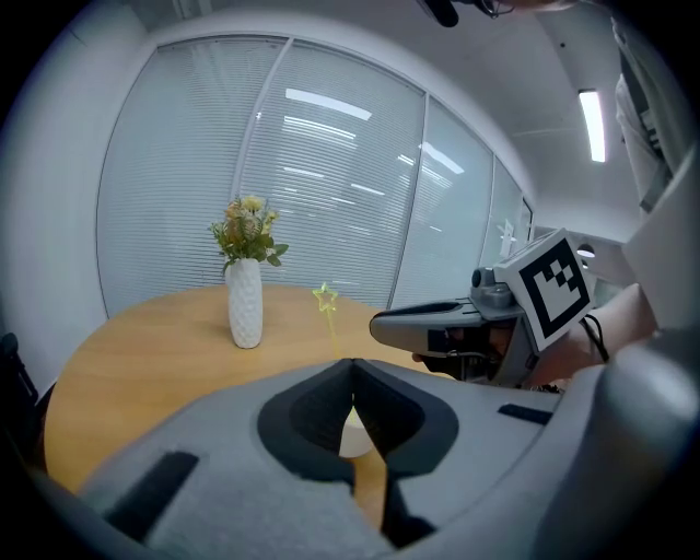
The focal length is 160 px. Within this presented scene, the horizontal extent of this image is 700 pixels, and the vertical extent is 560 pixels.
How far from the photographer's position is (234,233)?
0.807ft

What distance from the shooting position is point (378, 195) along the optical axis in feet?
3.078

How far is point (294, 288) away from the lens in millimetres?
774

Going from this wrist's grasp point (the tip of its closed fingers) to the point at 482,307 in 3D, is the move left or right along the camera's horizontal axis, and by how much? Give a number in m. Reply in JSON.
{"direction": "right", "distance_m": 0.100}

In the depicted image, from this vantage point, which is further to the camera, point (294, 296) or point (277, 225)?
point (277, 225)

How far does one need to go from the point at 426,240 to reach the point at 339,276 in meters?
0.702

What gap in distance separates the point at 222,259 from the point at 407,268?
3.848 ft

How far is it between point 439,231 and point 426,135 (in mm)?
733

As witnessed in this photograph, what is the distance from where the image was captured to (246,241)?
261mm

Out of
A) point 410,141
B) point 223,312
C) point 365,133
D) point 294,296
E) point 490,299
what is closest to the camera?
point 490,299

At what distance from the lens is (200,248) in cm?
68.8

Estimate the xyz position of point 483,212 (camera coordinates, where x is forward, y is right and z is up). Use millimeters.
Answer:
(1323, 1331, 667)

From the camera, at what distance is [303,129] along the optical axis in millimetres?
688

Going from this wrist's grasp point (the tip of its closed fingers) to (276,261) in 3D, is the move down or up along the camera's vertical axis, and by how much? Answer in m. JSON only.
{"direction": "up", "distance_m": 0.091}

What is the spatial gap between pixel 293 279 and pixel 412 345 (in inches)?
34.48

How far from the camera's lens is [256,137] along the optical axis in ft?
2.046

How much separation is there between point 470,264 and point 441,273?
460mm

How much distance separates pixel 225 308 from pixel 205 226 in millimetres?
553

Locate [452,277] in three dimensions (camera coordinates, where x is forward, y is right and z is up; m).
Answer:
(1.377, 0.930, 0.018)

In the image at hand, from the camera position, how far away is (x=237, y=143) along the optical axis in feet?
1.966

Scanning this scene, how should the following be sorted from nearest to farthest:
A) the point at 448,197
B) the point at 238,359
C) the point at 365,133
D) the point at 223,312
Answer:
the point at 238,359 < the point at 223,312 < the point at 365,133 < the point at 448,197

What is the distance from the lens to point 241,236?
25.2 cm

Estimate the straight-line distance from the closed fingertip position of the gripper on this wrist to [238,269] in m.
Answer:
0.285

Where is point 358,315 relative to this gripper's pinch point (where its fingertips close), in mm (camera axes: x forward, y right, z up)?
(505, 20, -84)

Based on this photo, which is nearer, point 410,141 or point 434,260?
point 410,141

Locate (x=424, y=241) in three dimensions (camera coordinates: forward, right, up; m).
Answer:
(1.151, 0.551, 0.284)
